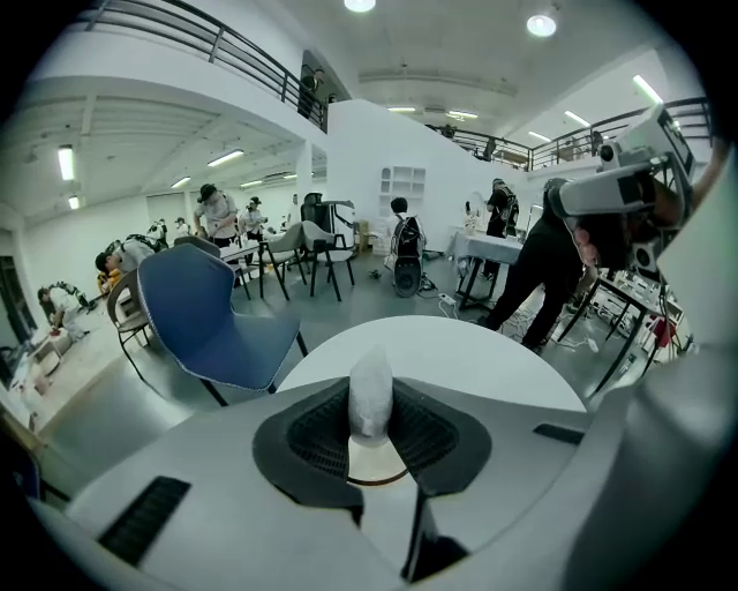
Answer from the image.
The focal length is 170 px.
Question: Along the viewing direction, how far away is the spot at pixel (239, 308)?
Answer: 1.803 m

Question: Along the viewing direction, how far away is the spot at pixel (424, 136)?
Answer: 3.360 m

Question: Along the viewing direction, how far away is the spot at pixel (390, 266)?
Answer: 2.591 m

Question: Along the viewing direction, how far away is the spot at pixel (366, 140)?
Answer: 3.665 m

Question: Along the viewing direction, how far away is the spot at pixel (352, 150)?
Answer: 3.845 m

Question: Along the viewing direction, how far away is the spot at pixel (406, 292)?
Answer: 2.239 m

